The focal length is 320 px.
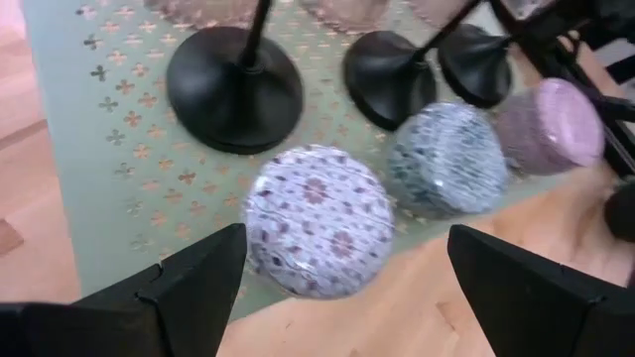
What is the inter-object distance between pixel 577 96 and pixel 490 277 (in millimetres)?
195

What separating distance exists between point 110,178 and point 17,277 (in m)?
0.150

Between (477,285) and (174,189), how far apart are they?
153 millimetres

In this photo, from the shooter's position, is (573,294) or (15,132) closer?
(573,294)

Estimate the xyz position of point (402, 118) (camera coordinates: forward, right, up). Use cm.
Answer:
(20.4, 5.2, 4.0)

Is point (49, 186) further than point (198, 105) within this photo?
Yes

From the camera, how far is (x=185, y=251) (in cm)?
8.2

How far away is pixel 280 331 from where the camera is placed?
30.9cm

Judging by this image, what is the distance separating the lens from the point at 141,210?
166 mm

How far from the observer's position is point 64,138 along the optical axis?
0.159 m

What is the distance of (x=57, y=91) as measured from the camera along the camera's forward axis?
0.535 feet

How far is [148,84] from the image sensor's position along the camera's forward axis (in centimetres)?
18.4

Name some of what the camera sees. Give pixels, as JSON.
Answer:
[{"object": "white-patterned squat holder", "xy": [317, 218]}]

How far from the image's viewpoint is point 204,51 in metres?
0.184

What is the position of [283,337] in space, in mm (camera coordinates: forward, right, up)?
(308, -36, -151)

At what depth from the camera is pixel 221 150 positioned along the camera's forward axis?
18.7 cm

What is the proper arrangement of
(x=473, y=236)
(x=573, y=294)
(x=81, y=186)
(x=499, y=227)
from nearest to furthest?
(x=573, y=294), (x=473, y=236), (x=81, y=186), (x=499, y=227)

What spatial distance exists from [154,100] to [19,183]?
16.1 cm
